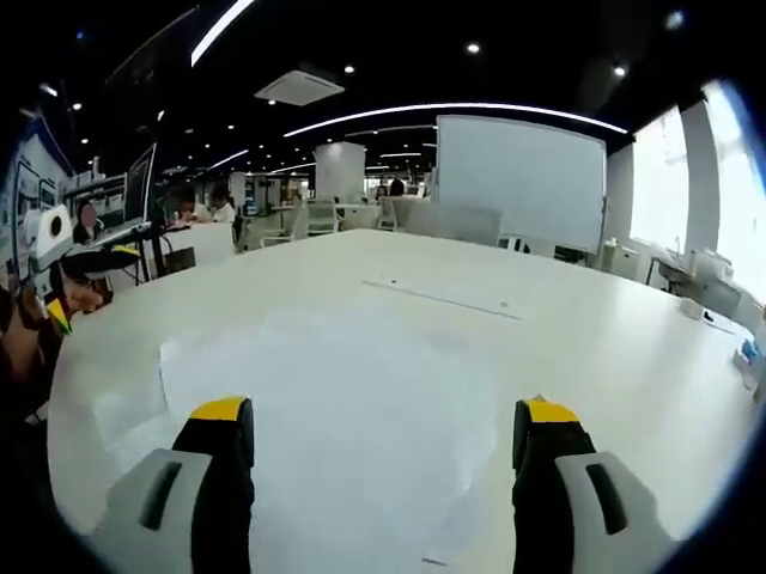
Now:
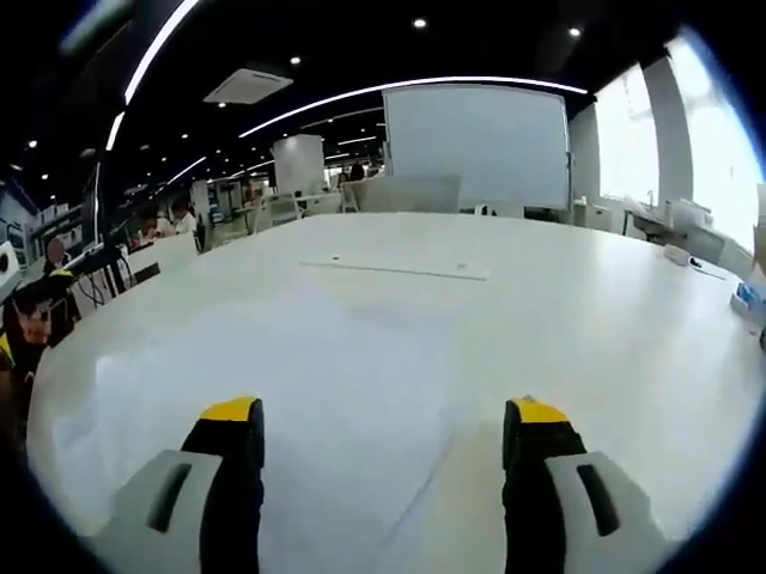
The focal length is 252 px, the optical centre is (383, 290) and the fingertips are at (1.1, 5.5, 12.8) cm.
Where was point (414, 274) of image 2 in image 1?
[457, 305]
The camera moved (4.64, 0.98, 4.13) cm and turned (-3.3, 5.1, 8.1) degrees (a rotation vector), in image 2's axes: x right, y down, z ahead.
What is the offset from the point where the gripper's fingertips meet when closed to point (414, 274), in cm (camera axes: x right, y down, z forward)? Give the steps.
Same point in image 1: (457, 305)
Lens distortion: too large to triangulate
Estimated depth ≈ 33.2 cm
Right of the camera = (x - centre x) · depth / focal length = (414 - 383) · 33.2 / 252 = 4.1 cm
Down from the camera = (y - centre y) · depth / focal length = (274 - 290) · 33.2 / 252 = -2.1 cm
Offset = (right, down, depth) - fingertips = (4.1, -2.1, 33.2) - (1.1, 5.5, 12.8) = (3.0, -7.6, 20.4) cm
Would closing now pinch that exact spot? no
